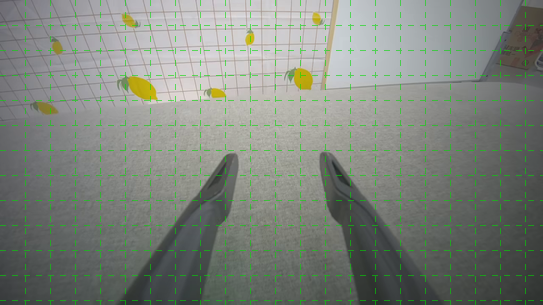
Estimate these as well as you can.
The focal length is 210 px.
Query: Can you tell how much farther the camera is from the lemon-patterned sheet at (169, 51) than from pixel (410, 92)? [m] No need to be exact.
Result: The lemon-patterned sheet at (169, 51) is farther by 0.36 m.
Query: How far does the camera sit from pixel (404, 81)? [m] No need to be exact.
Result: That's 1.13 m.
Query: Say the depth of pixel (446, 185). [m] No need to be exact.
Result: 0.15 m from the camera.
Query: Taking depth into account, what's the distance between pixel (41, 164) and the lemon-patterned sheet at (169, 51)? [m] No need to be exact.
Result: They're about 0.60 m apart.
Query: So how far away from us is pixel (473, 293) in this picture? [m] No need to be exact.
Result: Somewhere near 0.09 m.
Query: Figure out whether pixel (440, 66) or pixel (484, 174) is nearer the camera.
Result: Pixel (484, 174) is nearer the lens.
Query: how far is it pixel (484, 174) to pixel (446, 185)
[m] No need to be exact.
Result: It comes to 0.04 m.
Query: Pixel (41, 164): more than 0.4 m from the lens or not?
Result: no
